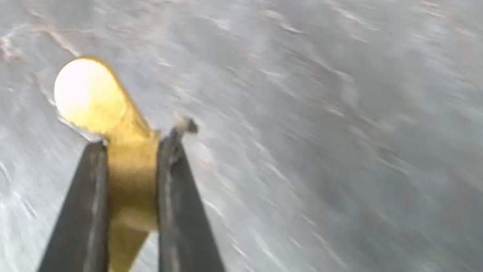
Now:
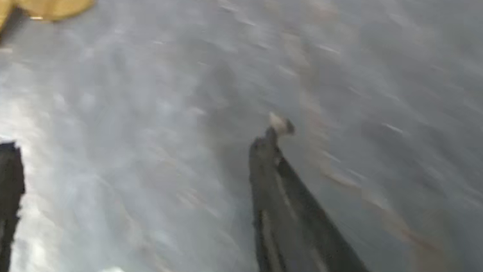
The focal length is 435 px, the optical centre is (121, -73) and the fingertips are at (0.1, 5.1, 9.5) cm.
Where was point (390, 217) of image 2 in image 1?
out of view
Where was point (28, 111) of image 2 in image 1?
out of view
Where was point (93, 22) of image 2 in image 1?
out of view
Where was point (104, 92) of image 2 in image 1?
out of view
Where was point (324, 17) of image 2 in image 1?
[207, 171]
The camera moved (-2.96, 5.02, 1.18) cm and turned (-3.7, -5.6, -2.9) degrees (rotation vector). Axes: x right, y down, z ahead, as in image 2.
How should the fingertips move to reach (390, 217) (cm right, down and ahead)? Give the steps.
Same point in image 1: out of view, so can't triangulate
Estimated depth ≈ 13.8 cm
Right of the camera ≈ 8.5 cm
Down from the camera ≈ 8.6 cm
From the fingertips = (right, down, depth) - fingertips = (8.5, 8.6, 13.8) - (0.1, 5.1, 9.5) = (8.4, 3.5, 4.3) cm
If I closed now, would that point be between the fingertips? no
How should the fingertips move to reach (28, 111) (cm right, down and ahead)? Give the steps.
Same point in image 1: out of view, so can't triangulate
Estimated depth ≈ 17.6 cm
Right of the camera ≈ -3.8 cm
Down from the camera ≈ 7.0 cm
From the fingertips = (right, down, depth) - fingertips = (-3.8, 7.0, 17.6) - (0.1, 5.1, 9.5) = (-3.9, 1.9, 8.1) cm
If I closed now, would that point be between the fingertips? no
